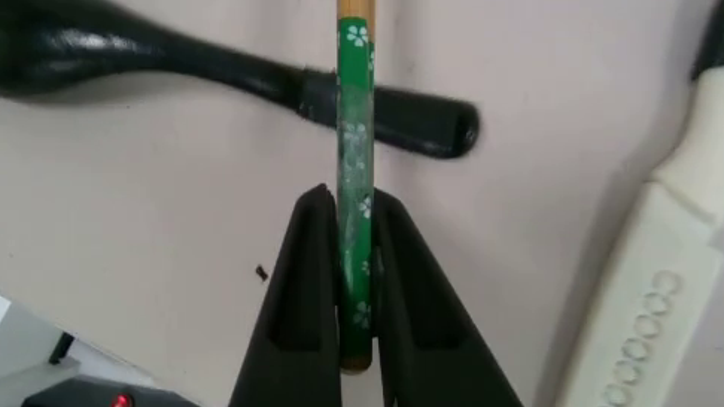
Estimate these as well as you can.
From where the picture was taken, the white-handled knife at (653,291) is about 150 mm away.
The depth at the black spoon at (64,39) is 132 mm.
Pixel (264,225) has a depth from the camera of 153 mm.
